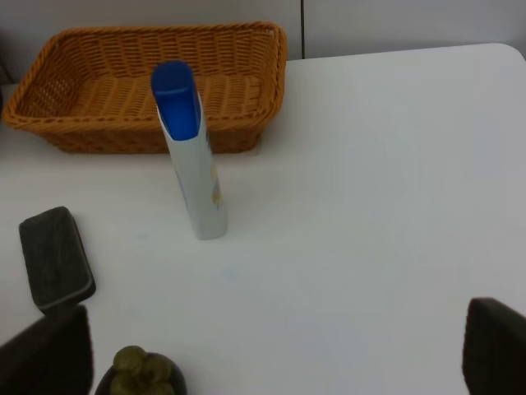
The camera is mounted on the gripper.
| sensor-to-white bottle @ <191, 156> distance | 38.5 centimeters |
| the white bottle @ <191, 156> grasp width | 3.2 centimeters |
